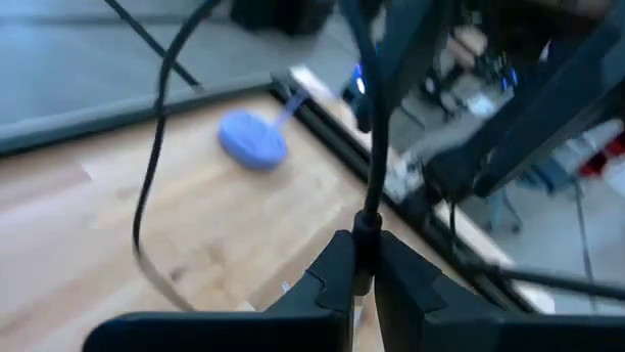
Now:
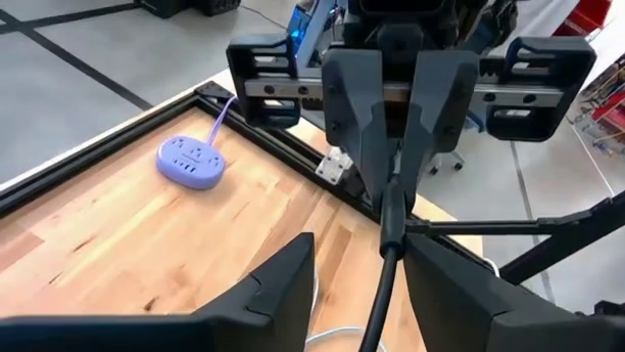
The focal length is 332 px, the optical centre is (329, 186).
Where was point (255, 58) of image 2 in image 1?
moved
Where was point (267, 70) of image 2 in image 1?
moved
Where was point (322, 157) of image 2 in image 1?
[386, 169]
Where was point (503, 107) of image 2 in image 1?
moved
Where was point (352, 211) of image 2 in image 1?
[410, 233]
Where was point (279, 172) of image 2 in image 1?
[338, 174]
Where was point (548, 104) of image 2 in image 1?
moved
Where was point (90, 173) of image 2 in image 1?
[154, 128]
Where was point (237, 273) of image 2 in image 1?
[276, 264]
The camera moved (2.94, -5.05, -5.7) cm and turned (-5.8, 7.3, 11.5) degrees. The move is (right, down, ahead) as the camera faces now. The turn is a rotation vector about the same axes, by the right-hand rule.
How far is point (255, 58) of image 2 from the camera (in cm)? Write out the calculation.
Same point in image 1: it moved, so can't triangulate
Estimated depth ≈ 19.2 cm
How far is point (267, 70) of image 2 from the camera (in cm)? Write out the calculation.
Same point in image 1: it moved, so can't triangulate
Estimated depth ≈ 19.5 cm
